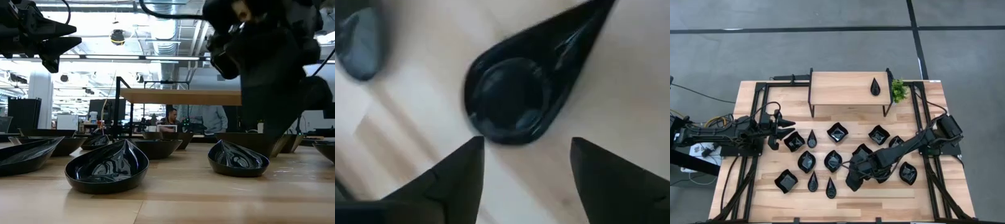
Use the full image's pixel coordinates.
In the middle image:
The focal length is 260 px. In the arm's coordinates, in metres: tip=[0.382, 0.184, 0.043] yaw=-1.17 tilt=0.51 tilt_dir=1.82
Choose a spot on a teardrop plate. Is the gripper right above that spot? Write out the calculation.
Teardrop plate: pixel (522, 88)
Going straight down, the gripper lands at: (547, 128)
Gap right in the picture ≈ -0.012 m
Gap up in the picture ≈ 0.019 m
Picture right, in the arm's axes = (cos(yaw), sin(yaw)) = (cos(-1.17), sin(-1.17)) = (0.390, -0.921)
Picture up, in the arm's axes = (-sin(yaw), cos(yaw)) = (0.921, 0.390)
Move = gap right · picture right + gap up · picture up = -0.012 · (0.390, -0.921) + 0.019 · (0.921, 0.390) = (0.013, 0.018) m
Target = tip + move = (0.382, 0.184) + (0.013, 0.018) = (0.395, 0.202) m
Length of the move = √(0.013² + 0.018²) = 0.022 m
Lined up (within 0.02 m)? 0.022 ≥ 0.02, so no
